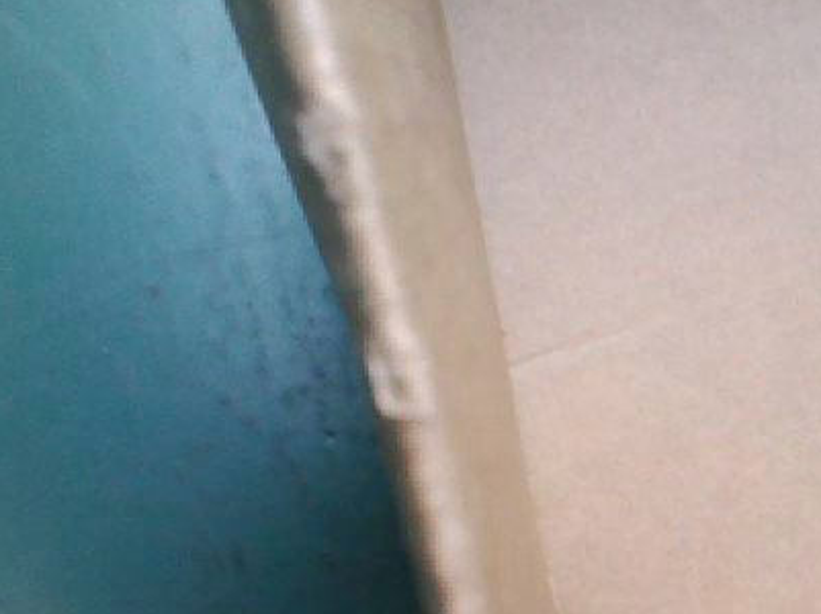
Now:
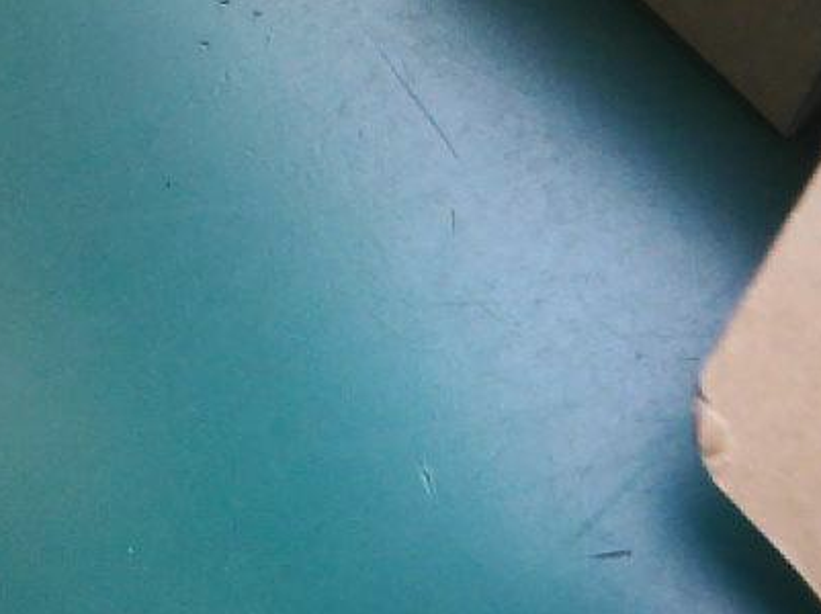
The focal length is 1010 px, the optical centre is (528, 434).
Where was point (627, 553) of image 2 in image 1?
out of view
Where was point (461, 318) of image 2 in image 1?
out of view
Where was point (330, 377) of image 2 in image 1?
out of view
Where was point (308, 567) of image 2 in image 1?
out of view
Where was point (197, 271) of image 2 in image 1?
out of view
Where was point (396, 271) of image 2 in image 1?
out of view
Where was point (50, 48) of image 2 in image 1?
out of view
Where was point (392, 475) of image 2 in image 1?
out of view
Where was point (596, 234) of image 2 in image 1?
out of view
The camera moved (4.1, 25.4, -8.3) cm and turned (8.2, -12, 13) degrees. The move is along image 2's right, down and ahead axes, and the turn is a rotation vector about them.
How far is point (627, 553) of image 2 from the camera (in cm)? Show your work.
Match in image 1: out of view, so can't triangulate
Depth ≈ 25.4 cm
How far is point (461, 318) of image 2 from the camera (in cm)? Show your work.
Match in image 1: out of view, so can't triangulate
Depth ≈ 26.8 cm
